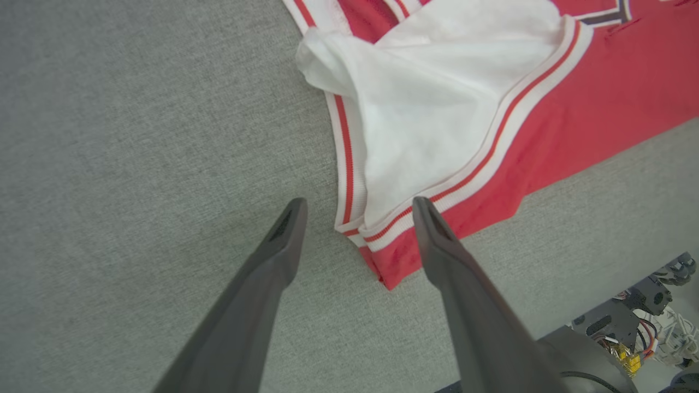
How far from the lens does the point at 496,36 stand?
0.442ft

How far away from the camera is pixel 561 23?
0.132 meters

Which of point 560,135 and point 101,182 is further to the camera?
point 560,135

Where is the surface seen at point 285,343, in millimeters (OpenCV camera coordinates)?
(-39, 95, 161)

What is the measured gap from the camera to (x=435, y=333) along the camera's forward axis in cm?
17.9

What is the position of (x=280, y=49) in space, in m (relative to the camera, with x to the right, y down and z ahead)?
(-0.034, -0.068, 0.129)

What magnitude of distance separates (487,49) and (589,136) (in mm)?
87

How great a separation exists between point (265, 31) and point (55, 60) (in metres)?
0.100

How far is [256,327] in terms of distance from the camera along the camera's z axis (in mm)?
65

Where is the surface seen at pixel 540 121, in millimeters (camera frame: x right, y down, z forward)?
(108, -37, 148)

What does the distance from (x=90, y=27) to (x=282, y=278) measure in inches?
5.85

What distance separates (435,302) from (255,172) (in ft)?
0.450

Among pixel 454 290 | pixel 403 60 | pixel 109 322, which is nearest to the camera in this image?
pixel 454 290

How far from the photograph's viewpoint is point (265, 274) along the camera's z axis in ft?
0.242

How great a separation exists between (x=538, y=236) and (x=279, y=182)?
0.546 feet

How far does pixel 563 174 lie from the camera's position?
0.526 feet

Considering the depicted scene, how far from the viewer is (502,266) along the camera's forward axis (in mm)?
173

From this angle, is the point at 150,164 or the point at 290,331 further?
the point at 290,331

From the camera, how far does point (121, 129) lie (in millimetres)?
125

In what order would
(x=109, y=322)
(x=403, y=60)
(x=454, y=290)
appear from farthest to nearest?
(x=109, y=322), (x=403, y=60), (x=454, y=290)

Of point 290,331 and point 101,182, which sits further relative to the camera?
point 290,331

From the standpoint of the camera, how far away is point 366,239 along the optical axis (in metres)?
0.144

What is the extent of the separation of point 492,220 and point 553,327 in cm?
12.2
